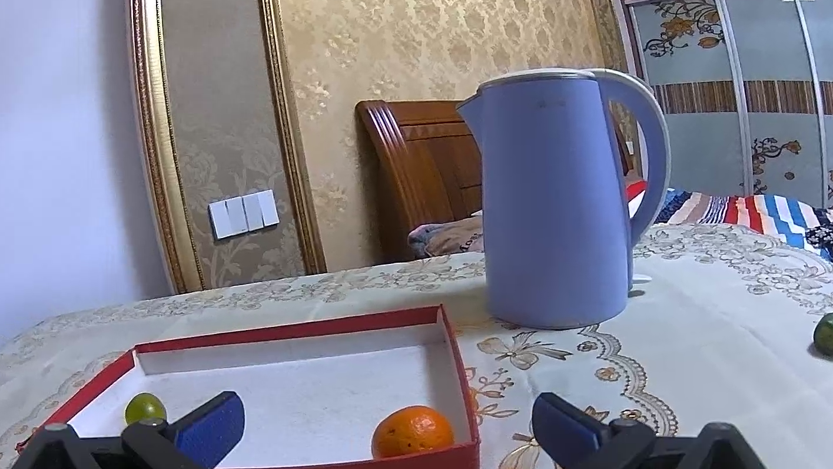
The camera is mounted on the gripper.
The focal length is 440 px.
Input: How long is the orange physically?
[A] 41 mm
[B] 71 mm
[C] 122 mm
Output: [A]
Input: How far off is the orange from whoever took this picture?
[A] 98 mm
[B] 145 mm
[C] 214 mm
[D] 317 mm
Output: [C]
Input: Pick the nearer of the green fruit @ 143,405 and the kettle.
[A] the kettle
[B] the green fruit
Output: [B]
